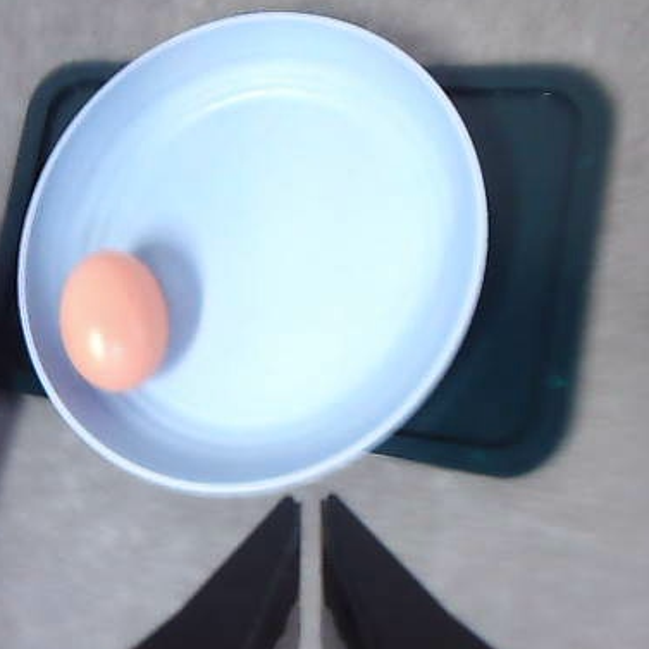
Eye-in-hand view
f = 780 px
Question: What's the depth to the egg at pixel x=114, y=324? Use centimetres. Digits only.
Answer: 30.6

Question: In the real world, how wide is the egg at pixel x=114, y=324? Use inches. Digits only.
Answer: 1.7

